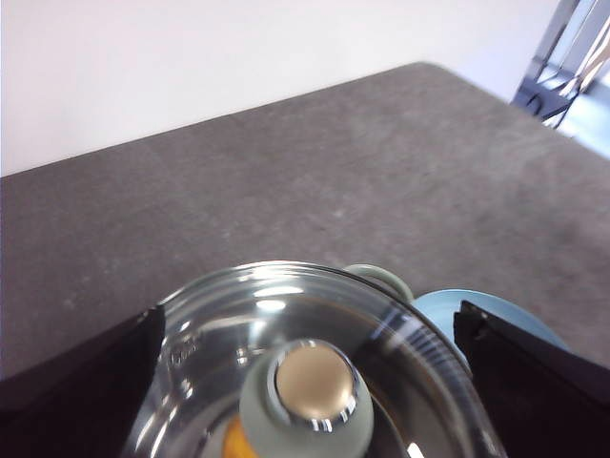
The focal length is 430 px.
[request] I need to line up with the lid at (230, 319). How far sideways?
[reply] 0.060m to the left
[request] For the lid at (230, 319), give the up-or-down offset from the gripper's boresight in the wrist image.
[reply] 0.100m down
[request] how far till the fingertips are even with the lid at (230, 319)
[reply] 0.158m
